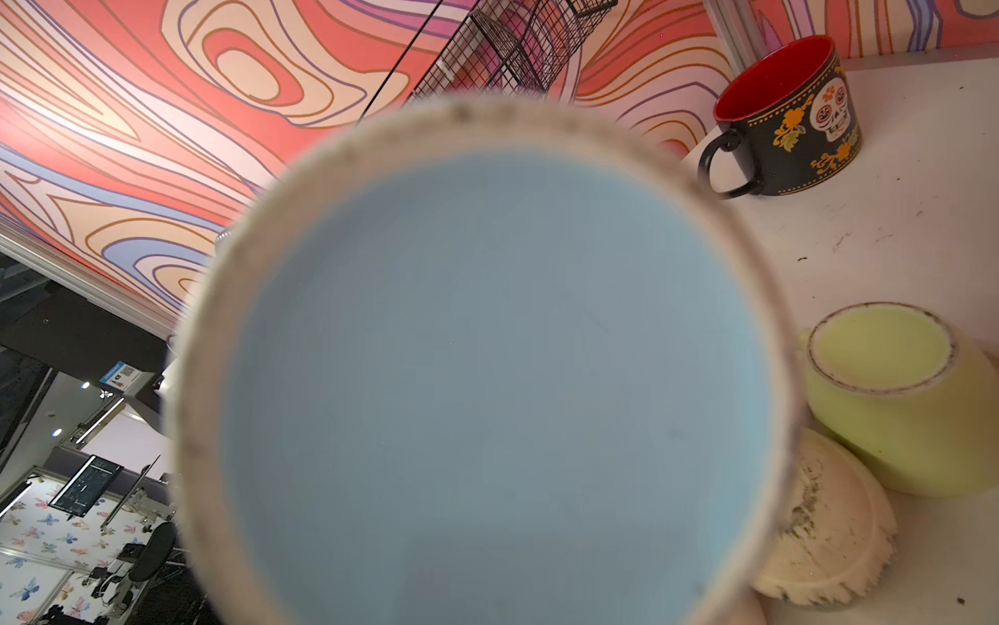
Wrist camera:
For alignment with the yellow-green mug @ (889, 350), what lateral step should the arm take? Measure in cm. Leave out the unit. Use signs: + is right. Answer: 22.7
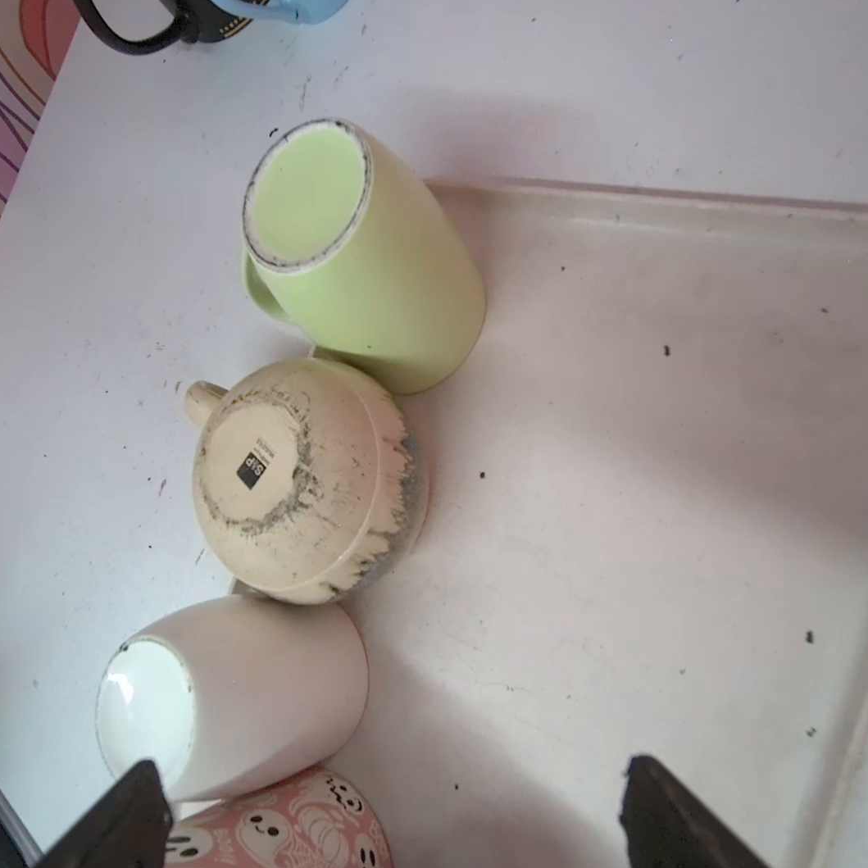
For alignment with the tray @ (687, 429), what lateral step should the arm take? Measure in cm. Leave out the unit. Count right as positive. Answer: 12.9
